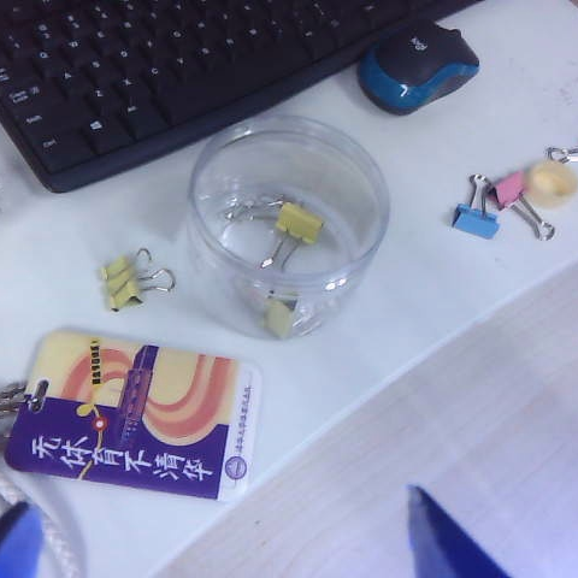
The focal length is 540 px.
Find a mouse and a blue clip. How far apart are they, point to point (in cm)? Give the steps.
Mouse: at (417, 65), depth ≈ 36.6 cm
Blue clip: at (473, 222), depth ≈ 34.5 cm
Difference across the image ≈ 11.1 cm
Depth difference = 36.6 − 34.5 = 2.1 cm
Distance = √(difference across the image² + depth difference²) = √(11.1² + 2.1²) = 11.3 cm
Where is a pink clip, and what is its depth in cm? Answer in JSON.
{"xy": [508, 187], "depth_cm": 36.0}
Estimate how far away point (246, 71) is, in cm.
35.8
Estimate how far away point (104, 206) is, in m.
0.32
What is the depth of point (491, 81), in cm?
41.8
